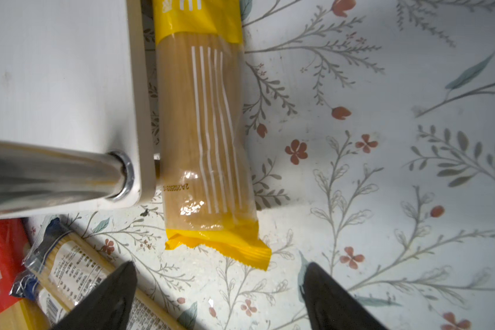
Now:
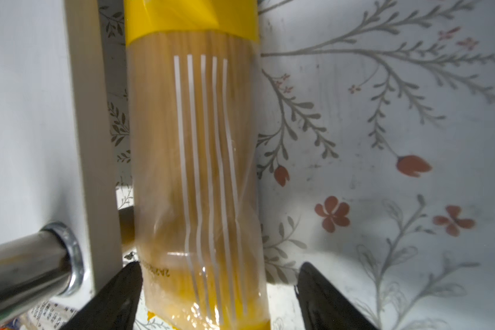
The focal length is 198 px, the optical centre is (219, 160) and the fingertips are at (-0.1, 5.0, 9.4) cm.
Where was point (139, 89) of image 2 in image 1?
[166, 68]
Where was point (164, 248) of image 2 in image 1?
[184, 169]
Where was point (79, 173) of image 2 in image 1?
[133, 116]
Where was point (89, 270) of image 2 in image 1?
[138, 179]
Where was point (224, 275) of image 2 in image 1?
[226, 180]
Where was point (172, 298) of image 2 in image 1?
[189, 205]
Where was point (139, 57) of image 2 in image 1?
[166, 48]
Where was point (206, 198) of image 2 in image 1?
[212, 133]
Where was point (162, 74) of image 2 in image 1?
[182, 58]
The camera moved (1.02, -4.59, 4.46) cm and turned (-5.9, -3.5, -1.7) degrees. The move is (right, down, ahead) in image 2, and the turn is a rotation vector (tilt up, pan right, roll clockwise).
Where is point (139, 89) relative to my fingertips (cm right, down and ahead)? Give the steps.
In image 1: (166, 68)
Lens distortion: small, but non-square pixels can throw off triangulation
Depth ~ 9.2 cm
Right of the camera ~ -3.7 cm
Down from the camera ~ -3.1 cm
Offset = (right, down, depth) - fingertips = (-3.7, -3.1, 9.2) - (-0.1, 5.0, 9.4) = (-3.6, -8.1, -0.2) cm
Between the fingers? no
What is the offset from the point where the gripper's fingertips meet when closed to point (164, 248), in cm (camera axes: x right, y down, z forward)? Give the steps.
In image 1: (184, 169)
Lens distortion: small
With the camera's turn undone = (184, 169) rotated by (5.9, 3.5, 1.7) degrees = (196, 148)
Parallax in y = 148 - 248 = -100 px
Pixels from centre = 148 - 160 = -12 px
Depth = (focal length * move down - pixels from centre * move ahead) / parallax = (198 * (-4.59) - (-12) * 4.46) / (-100) = (-908.82 - (-53.52)) / (-100) = -855.3 / (-100) = 8.6 cm
Right of the camera ~ -2.4 cm
Down from the camera ~ 3.6 cm
Offset = (right, down, depth) - fingertips = (-2.4, 3.6, 8.6) - (-0.1, 5.0, 9.4) = (-2.3, -1.4, -0.8) cm
Between the fingers? maybe
